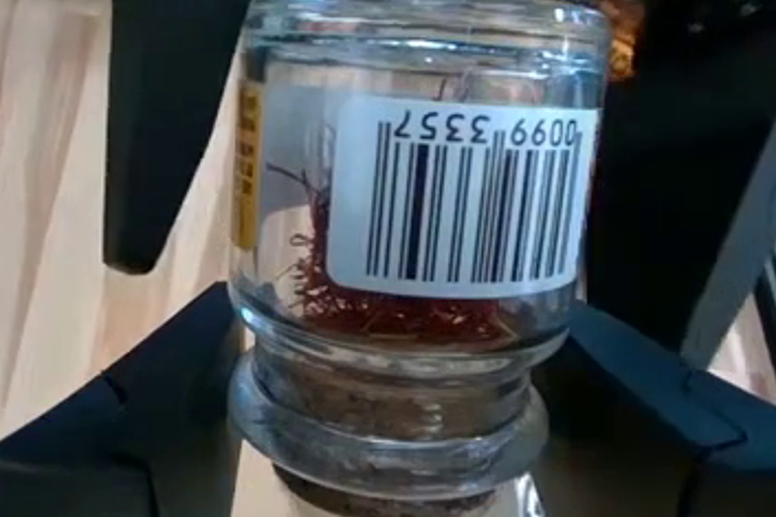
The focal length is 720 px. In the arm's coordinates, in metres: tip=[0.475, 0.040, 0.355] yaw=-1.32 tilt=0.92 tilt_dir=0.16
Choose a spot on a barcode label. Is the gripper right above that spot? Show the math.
Barcode label: at (467, 203)
Where the gripper would land: (388, 321)
Error right in the picture ≈ -0.002 m
Error up in the picture ≈ -0.006 m (measured parallel to the ground, though from here the point appears above the landing spot)
Picture right, in the arm's axes = (cos(yaw), sin(yaw)) = (cos(-1.32), sin(-1.32)) = (0.248, -0.969)
Picture up, in the arm's axes = (-sin(yaw), cos(yaw)) = (0.969, 0.248)
Move = error right × picture right + error up × picture up = -0.002 × (0.248, -0.969) + (-0.006) × (0.969, 0.248) = (-0.006, 0.000) m
Target = tip + move = (0.475, 0.040) + (-0.006, 0.000) = (0.469, 0.040) m
Length of the move = √((-0.006)² + 0.000²) = 0.006 m
Lined up (within 0.02 m)? 0.006 < 0.02, so yes
